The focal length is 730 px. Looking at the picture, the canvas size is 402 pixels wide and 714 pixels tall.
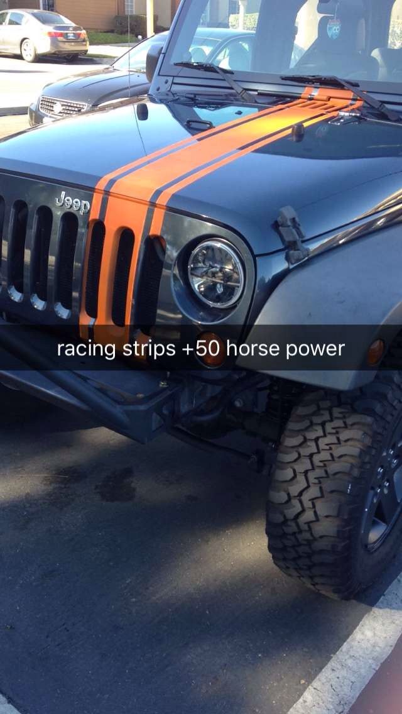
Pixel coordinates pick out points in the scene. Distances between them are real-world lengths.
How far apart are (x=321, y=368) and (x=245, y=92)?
1.79 meters

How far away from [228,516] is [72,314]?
115cm

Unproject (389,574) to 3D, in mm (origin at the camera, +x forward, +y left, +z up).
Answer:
(2818, -729, -838)

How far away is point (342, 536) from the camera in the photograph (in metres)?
2.36

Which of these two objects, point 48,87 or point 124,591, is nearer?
point 124,591

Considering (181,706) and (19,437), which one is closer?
(181,706)

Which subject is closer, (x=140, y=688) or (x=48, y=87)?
(x=140, y=688)

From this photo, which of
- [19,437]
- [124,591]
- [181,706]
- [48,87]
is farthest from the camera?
[48,87]

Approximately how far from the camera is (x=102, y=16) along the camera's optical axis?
110ft

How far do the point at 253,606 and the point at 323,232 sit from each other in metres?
1.34

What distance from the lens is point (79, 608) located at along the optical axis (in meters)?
2.58

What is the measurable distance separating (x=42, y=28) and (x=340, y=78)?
2224 cm

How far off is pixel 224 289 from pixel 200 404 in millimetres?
423

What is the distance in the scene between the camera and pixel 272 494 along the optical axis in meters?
2.44

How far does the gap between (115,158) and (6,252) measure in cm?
53

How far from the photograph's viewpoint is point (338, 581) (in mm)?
2467

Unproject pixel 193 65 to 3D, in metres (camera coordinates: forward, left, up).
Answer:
(3.63, 0.04, 1.45)

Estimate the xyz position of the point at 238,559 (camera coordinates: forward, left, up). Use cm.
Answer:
(286, -15, -79)

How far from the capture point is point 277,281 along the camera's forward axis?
223 centimetres

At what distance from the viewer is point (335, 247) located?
2385mm

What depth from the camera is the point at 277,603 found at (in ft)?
8.70

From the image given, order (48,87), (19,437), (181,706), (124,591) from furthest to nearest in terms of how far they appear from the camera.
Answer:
(48,87) > (19,437) > (124,591) > (181,706)

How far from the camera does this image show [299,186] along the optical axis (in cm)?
243
